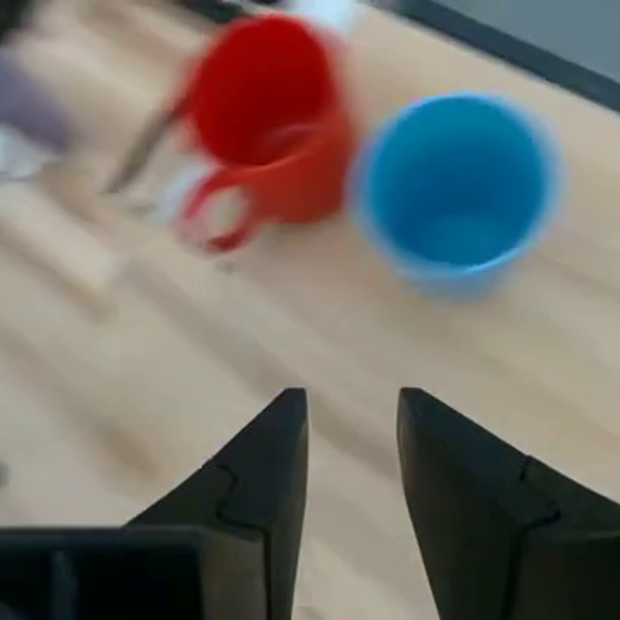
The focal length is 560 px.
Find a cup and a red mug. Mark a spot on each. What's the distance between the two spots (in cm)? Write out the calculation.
Cup: at (458, 169), depth: about 28.6 cm
Red mug: at (260, 105), depth: about 34.0 cm
Offset in the image plane: about 11.8 cm
Depth offset = 34.0 - 28.6 = 5.4 cm
Straight-line distance = sqrt(offset in the image plane^2 + depth offset^2) = sqrt(11.8^2 + 5.4^2) = 13.0 cm
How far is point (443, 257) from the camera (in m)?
0.330
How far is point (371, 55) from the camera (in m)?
0.365
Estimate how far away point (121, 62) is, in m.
0.619
